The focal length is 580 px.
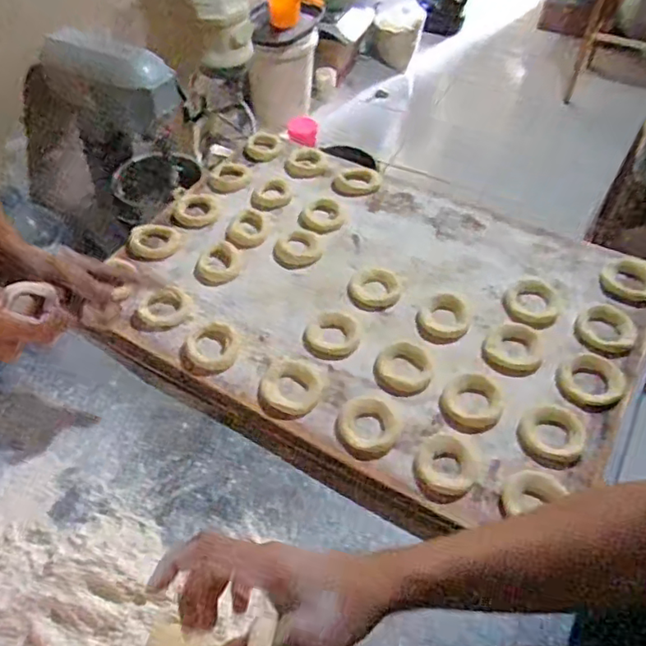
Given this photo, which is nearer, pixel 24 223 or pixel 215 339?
pixel 215 339

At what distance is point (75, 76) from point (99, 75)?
0.091 meters

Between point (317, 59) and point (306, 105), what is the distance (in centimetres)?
20.0

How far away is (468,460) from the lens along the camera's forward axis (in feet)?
1.865

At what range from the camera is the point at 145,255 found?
734 mm

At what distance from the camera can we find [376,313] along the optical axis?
68.6cm

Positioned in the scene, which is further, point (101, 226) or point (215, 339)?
point (101, 226)

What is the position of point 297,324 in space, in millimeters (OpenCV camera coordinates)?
(-31, 2, 670)

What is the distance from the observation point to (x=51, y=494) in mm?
551

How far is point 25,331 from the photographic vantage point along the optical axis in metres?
0.477

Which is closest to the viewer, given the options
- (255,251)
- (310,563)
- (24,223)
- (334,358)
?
(310,563)

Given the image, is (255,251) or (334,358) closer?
(334,358)

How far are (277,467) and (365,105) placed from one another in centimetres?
249.9

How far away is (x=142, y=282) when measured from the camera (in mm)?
693

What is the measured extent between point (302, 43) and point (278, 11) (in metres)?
0.197

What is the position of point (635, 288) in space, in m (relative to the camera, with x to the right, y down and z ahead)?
(0.365, -0.040, 0.721)

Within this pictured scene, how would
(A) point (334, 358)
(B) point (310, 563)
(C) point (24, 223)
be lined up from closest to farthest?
1. (B) point (310, 563)
2. (A) point (334, 358)
3. (C) point (24, 223)

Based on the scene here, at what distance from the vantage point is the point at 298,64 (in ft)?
8.670

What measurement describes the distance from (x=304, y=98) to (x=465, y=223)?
7.043 ft

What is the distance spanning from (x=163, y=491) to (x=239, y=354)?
6.69 inches

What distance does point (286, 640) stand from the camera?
0.337m

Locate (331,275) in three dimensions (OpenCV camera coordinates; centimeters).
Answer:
(0.9, -5.7, 71.5)

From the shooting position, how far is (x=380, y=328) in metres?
0.671
